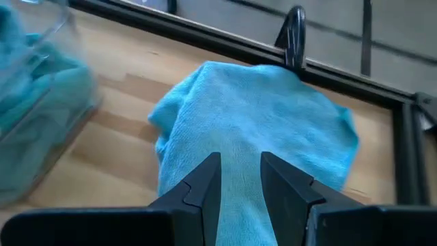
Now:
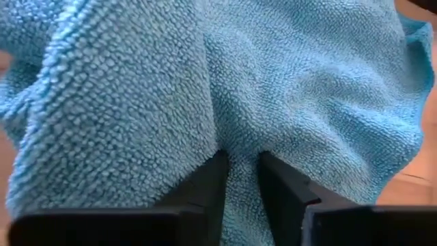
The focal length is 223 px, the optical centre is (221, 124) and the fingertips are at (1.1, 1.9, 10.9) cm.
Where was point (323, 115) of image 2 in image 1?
[294, 161]
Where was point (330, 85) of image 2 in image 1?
[295, 144]
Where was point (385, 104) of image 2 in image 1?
[330, 153]
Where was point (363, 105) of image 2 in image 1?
[316, 155]
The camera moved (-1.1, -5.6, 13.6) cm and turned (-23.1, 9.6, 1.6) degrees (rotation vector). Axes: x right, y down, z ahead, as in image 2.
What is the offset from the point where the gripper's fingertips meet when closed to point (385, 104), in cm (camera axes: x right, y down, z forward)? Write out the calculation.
Match in image 1: (330, 153)
Lens distortion: small
Corrected for the turn = (330, 153) rotated by (23.1, -9.6, -1.6) degrees = (289, 60)
Shift in x = 289 - 385 = -96 px
Pixels from centre = 289 - 221 = 68 px
Depth = (focal length * move right - pixels from centre * move ahead) / shift = (223 * (-1.1) - 68 * 13.6) / (-96) = (-245.3 - 924.8) / (-96) = -1170.1 / (-96) = 12.2 cm
Right of the camera = (x - centre x) * depth / focal length = (385 - 221) * 12.2 / 223 = 9.0 cm
Down from the camera = (y - centre y) * depth / focal length = (104 - 124) * 12.2 / 223 = -1.1 cm
Offset = (right, down, depth) - fingertips = (9.0, -1.1, 12.2) - (1.1, 1.9, 10.9) = (7.9, -3.0, 1.3) cm
If I closed now, would that point be between the fingertips? no
